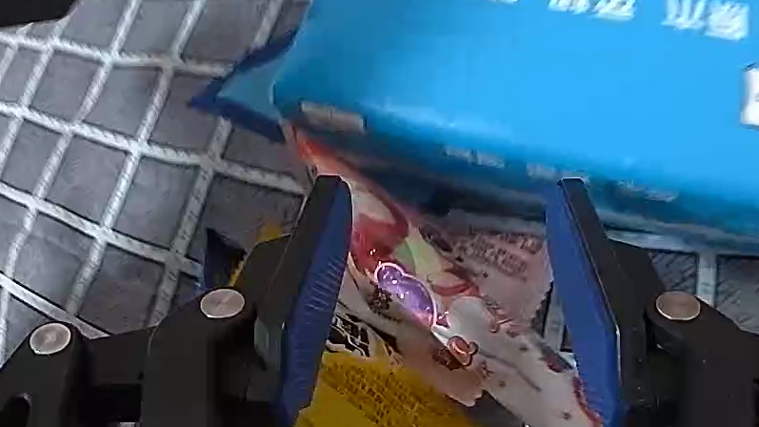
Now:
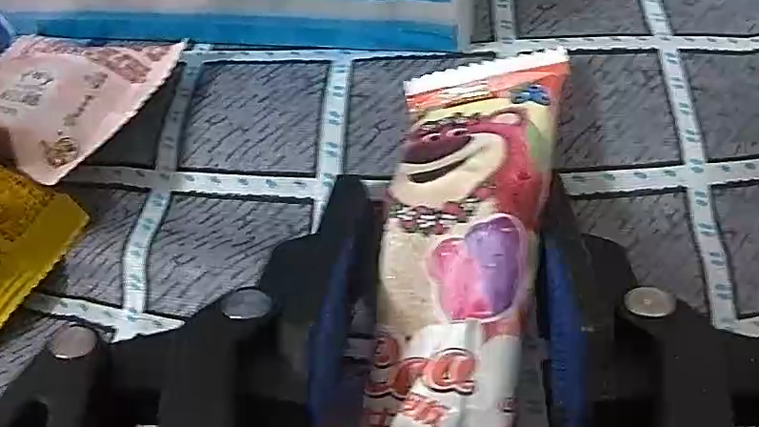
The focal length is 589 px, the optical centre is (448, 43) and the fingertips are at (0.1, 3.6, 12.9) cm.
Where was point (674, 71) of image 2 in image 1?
out of view
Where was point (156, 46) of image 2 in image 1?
[527, 234]
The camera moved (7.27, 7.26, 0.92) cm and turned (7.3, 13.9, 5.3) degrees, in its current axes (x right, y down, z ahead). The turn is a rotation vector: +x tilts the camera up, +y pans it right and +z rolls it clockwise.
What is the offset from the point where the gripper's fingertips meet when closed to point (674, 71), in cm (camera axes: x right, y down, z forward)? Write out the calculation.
Same point in image 1: out of view, so can't triangulate
Depth ≈ 14.4 cm
Right of the camera ≈ 5.9 cm
Down from the camera ≈ 0.7 cm
Offset = (right, down, depth) - fingertips = (5.9, 0.7, 14.4) - (0.1, 3.6, 12.9) = (5.8, -2.9, 1.5) cm
Between the fingers? no
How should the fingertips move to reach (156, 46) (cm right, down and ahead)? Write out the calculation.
Same point in image 1: (527, 234)
Lens distortion: noticeable, but triangulation still works here
With the camera's turn undone = (527, 234) rotated by (-7.3, -13.9, -5.3) degrees = (405, 318)
Parallax in y = 318 - 46 = 272 px
Pixels from centre = 318 - 43 = 275 px
Depth = (focal length * move down - pixels from centre * move ahead) / parallax = (589 * 7.26 - 275 * 0.92) / 272 = (4276.14 - 253) / 272 = 4023.14 / 272 = 14.8 cm
Right of the camera ≈ -8.0 cm
Down from the camera ≈ 0.1 cm
Offset = (right, down, depth) - fingertips = (-8.0, 0.1, 14.8) - (0.1, 3.6, 12.9) = (-8.1, -3.5, 1.9) cm
Between the fingers? no
